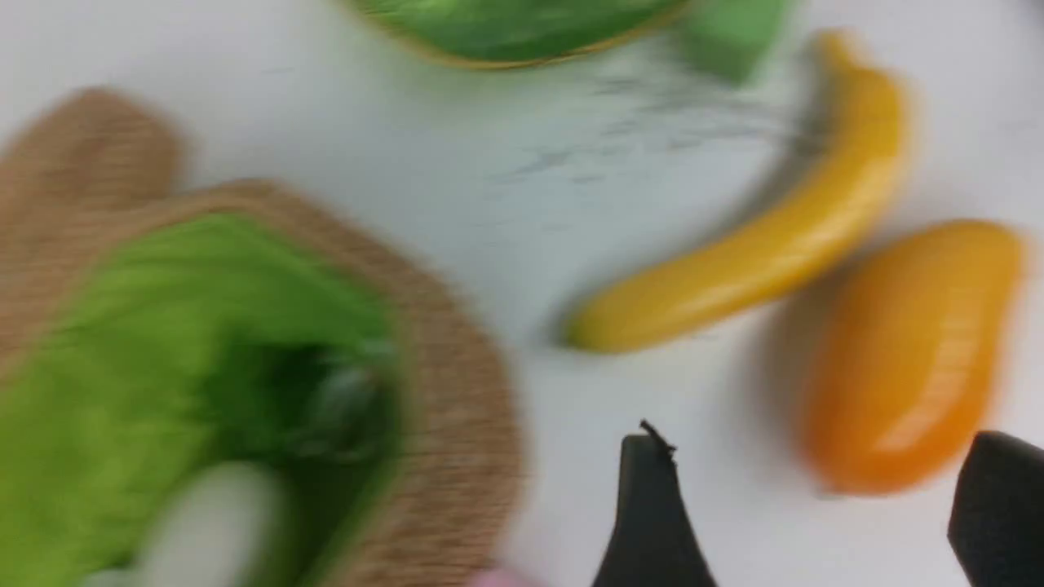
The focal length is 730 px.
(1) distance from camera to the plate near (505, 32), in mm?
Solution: 357
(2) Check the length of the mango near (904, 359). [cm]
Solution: 10.8
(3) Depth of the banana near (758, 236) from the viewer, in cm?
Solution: 30.5
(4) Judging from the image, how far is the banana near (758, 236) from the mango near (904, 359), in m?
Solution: 0.075
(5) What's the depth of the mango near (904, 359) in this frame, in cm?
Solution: 26.0
